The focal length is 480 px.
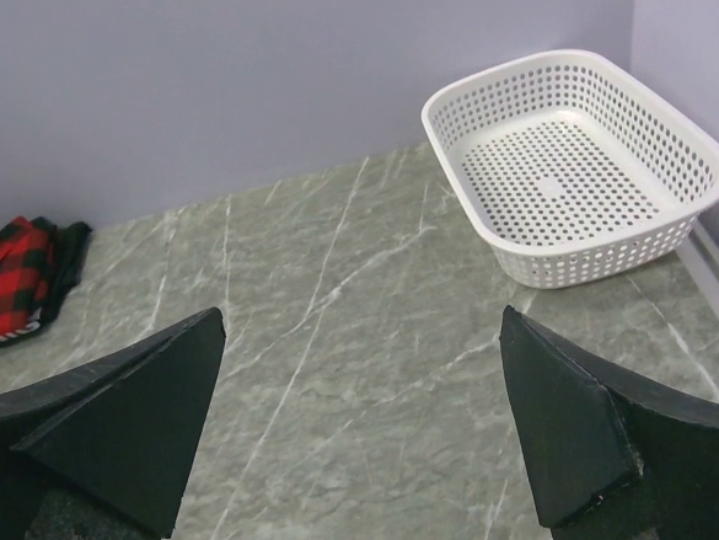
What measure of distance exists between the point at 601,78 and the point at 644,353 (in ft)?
1.213

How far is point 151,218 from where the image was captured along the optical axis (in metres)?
0.843

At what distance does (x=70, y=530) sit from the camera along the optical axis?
0.080m

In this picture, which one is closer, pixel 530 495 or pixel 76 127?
pixel 530 495

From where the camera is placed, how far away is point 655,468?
64 mm

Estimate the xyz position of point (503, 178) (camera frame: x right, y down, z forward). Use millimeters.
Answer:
(186, -118, 617)

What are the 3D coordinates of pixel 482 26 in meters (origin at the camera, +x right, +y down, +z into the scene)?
(0.161, -0.320, 0.620)

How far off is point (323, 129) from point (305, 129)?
2.8 centimetres

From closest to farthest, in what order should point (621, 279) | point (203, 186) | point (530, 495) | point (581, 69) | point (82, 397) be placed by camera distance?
point (82, 397) → point (530, 495) → point (621, 279) → point (581, 69) → point (203, 186)

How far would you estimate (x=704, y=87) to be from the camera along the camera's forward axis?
48.1cm

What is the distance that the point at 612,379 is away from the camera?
8.8 centimetres

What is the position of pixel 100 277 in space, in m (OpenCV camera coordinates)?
(-0.409, 0.011, 0.772)

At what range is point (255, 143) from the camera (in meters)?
0.753

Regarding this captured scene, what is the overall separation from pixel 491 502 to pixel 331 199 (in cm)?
46.4

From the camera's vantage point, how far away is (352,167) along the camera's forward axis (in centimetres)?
75.1

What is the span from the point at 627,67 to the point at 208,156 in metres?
0.634

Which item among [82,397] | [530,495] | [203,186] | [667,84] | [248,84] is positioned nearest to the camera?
[82,397]

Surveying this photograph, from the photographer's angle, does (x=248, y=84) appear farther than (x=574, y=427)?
Yes

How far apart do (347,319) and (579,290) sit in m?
0.249

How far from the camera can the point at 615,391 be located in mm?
82

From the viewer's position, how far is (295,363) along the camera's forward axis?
53.4 centimetres

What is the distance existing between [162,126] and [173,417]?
0.712 m

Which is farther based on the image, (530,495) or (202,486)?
(202,486)
